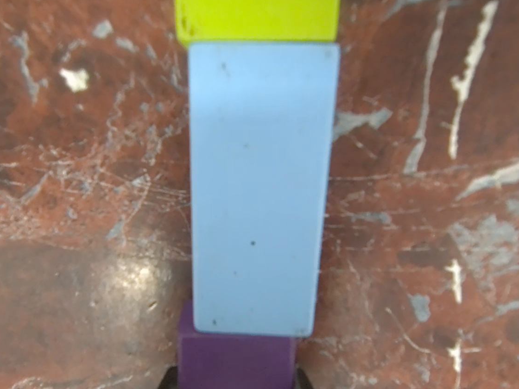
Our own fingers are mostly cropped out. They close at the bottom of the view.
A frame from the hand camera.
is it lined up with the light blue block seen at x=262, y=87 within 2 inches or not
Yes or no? no
